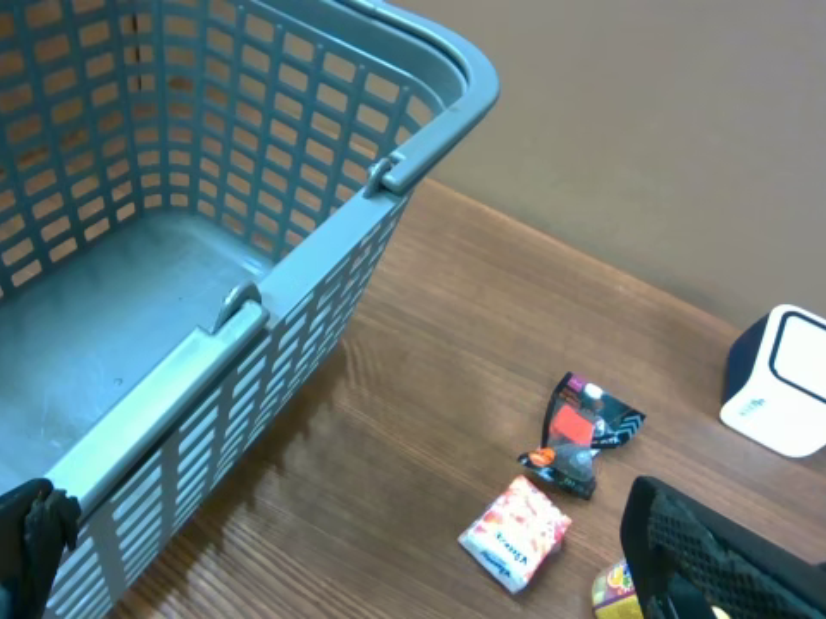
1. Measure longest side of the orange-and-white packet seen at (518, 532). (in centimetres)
Approximately 7.3 centimetres
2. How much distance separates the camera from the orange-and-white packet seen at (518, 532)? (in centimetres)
Approximately 41.0 centimetres
